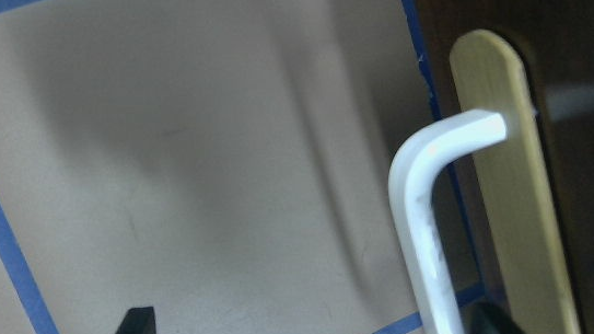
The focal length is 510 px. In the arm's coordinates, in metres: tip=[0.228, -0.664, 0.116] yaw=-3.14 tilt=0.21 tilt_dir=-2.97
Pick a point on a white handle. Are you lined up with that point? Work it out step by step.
White handle: pixel (423, 218)
Going straight down, the gripper lands at: (249, 223)
Gap right in the picture ~ 0.040 m
Gap up in the picture ~ 0.028 m
Picture right, in the arm's axes = (cos(yaw), sin(yaw)) = (cos(-3.14), sin(-3.14)) = (-1.000, -0.002)
Picture up, in the arm's axes = (-sin(yaw), cos(yaw)) = (0.002, -1.000)
Move = gap right * picture right + gap up * picture up = 0.040 * (-1.000, -0.002) + 0.028 * (0.002, -1.000) = (-0.040, -0.028) m
Target = tip + move = (0.228, -0.664) + (-0.040, -0.028) = (0.188, -0.692) m
Length of the move = sqrt((-0.040)**2 + (-0.028)**2) = 0.049 m
Lined up (within 0.02 m)? 0.049 >= 0.02, so no
